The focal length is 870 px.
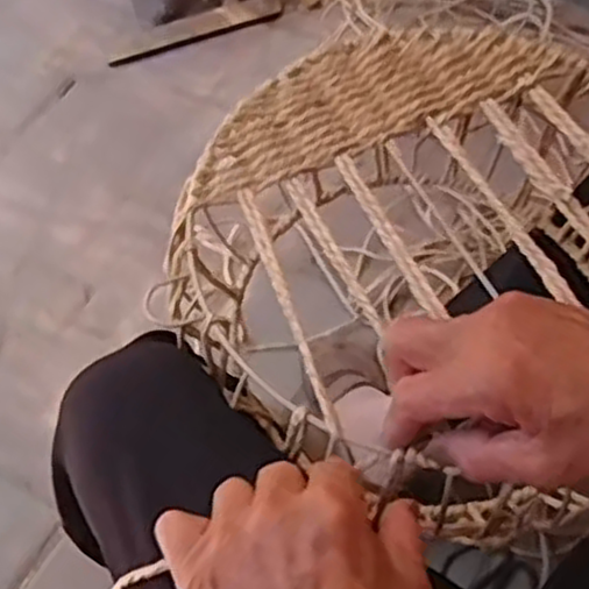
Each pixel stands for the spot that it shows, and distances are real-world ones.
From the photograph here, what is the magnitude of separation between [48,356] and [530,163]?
68.8 centimetres

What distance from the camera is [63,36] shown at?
1.418m

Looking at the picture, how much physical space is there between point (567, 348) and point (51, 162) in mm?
1039

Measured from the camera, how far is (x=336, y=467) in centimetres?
36.5

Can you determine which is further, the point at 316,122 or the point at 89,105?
the point at 89,105

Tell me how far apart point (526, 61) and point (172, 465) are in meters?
0.324

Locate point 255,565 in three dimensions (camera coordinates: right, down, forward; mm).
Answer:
(-15, 103, 323)

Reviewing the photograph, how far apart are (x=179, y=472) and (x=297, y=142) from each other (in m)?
0.208

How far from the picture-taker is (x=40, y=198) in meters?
1.206

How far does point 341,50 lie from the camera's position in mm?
545

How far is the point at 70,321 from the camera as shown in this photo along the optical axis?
108.0 centimetres

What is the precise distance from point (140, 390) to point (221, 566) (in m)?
0.141

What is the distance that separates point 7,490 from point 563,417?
2.445ft

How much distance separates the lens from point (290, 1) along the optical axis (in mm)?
1430

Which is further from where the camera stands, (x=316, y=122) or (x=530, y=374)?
(x=316, y=122)

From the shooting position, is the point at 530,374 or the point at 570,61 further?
the point at 570,61

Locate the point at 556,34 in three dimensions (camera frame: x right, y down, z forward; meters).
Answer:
(0.409, -0.406, 1.408)

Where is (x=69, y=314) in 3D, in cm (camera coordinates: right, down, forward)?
(-28.7, 2.7, 108.5)

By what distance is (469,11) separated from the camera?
144.9cm

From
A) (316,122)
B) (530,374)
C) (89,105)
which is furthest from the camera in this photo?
(89,105)

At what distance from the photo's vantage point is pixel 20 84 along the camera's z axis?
1.360 metres

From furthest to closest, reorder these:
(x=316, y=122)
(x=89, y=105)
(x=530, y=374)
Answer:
(x=89, y=105)
(x=316, y=122)
(x=530, y=374)

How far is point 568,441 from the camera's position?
0.339 m
